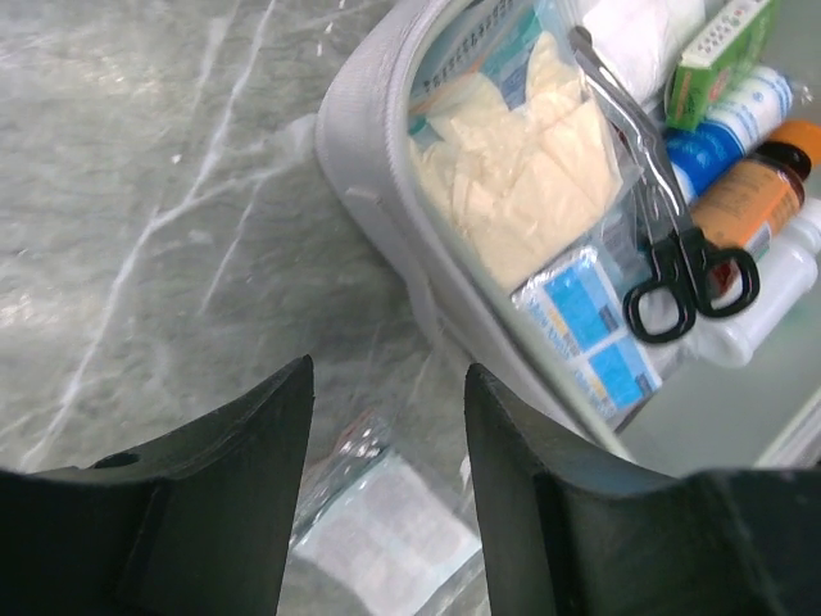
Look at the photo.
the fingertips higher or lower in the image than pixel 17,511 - higher
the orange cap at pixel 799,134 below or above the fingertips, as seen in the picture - above
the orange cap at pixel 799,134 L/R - right
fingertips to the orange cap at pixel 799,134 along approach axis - 15 centimeters
